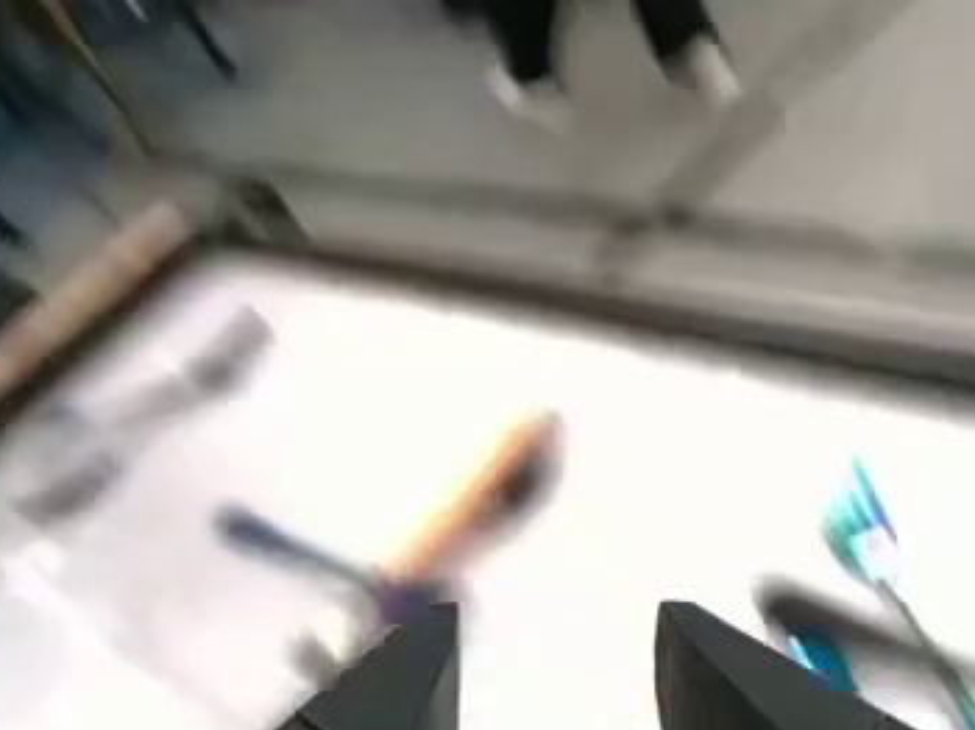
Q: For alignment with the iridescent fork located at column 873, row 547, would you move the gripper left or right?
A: right
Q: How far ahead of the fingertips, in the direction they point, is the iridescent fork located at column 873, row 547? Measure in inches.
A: about 8.7 in
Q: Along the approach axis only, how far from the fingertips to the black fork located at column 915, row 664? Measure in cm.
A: about 17.2 cm
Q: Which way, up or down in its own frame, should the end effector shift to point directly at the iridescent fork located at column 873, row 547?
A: down
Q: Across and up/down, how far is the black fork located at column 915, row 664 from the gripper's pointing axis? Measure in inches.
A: 5.2 in to the right / 4.1 in down
